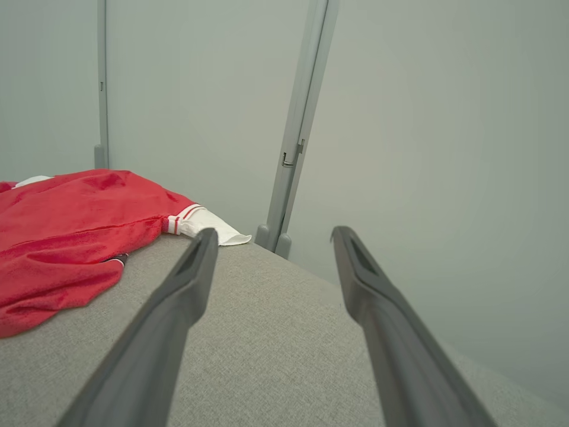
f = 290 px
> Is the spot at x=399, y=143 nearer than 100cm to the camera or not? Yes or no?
Yes.
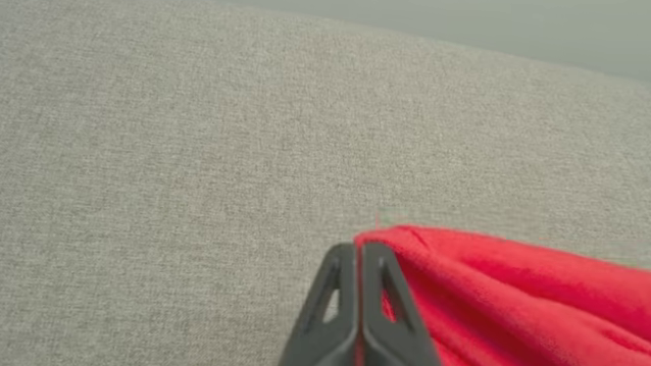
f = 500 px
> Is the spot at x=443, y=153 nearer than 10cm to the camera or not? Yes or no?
No.
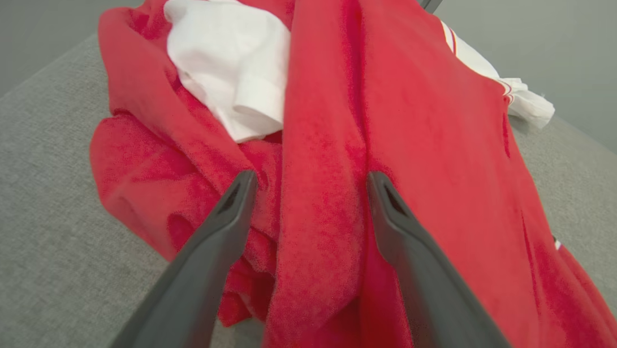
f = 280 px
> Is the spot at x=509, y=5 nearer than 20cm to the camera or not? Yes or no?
No.
